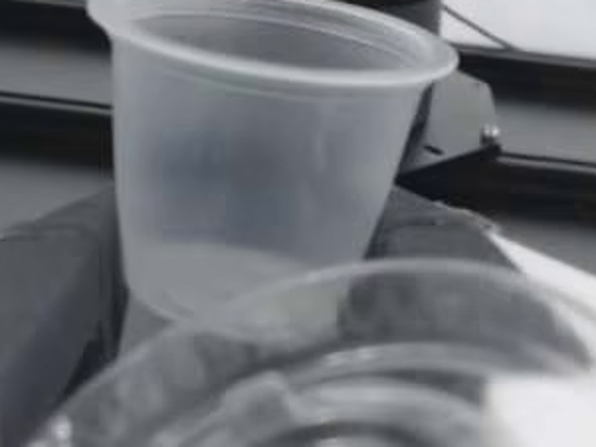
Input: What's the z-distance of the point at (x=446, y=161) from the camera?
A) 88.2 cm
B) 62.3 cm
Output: B
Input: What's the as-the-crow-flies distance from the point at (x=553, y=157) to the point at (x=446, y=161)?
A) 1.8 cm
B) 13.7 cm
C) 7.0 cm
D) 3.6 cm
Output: C
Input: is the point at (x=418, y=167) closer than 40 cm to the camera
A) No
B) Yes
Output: A
